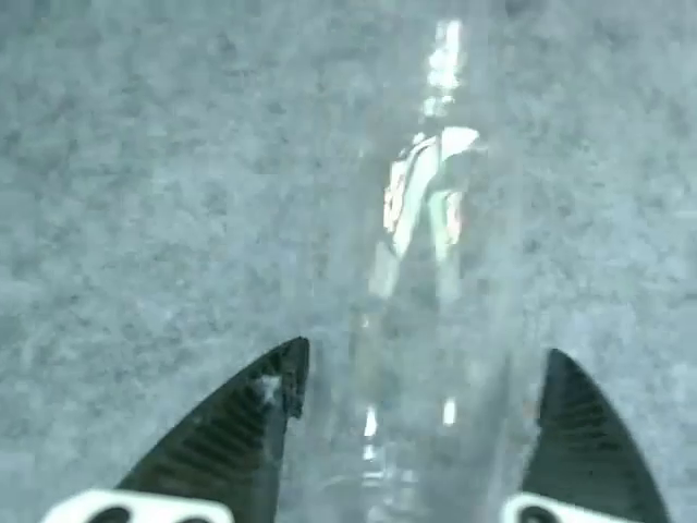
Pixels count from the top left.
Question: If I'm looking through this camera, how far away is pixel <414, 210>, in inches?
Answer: 5.1 inches

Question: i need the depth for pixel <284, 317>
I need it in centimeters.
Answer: 12.7 centimeters

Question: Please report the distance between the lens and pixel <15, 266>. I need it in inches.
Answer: 4.7 inches

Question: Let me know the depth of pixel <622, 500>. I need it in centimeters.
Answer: 7.6 centimeters

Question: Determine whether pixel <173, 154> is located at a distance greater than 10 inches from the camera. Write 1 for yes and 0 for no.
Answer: 0

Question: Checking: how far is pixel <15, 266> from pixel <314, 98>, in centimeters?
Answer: 8.5 centimeters

